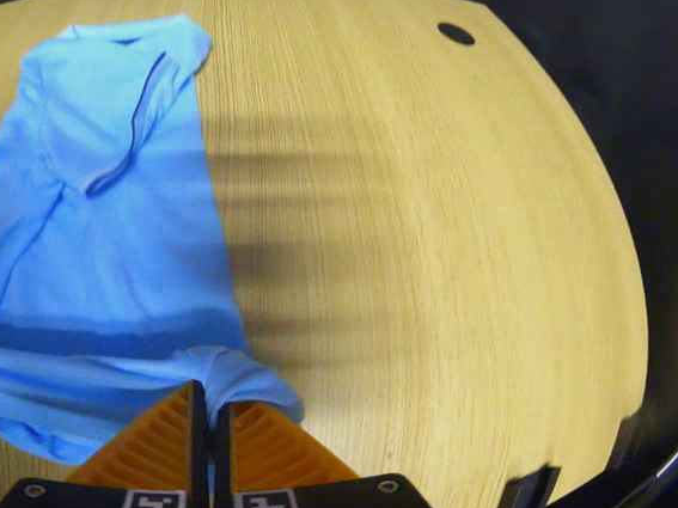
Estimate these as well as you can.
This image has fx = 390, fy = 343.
Which sits closer to the camera, pixel x=310, y=228 or pixel x=323, y=385, in this frame? Reply in plain English.
I'd say pixel x=323, y=385.
Which sits closer to the camera, pixel x=298, y=1 or pixel x=266, y=280, in this frame? Reply in plain English.
I'd say pixel x=266, y=280.
Which sits closer to the camera, pixel x=228, y=424 or pixel x=49, y=224, in this frame? Reply in plain English.
I'd say pixel x=228, y=424.
distance camera pixel x=258, y=84
Reply in plain English.
About 30.4 centimeters from the camera.
How much is the distance from pixel x=323, y=385 to pixel x=298, y=1? Reply in plain English.
Around 46.8 centimeters.
what's the real distance pixel x=228, y=424 to pixel x=266, y=280
Reply in plain English.
Around 13.3 centimeters, point to point.
Distance of pixel x=49, y=224 relative to pixel x=310, y=228? Reply in plain English.
Around 17.7 centimeters, point to point.
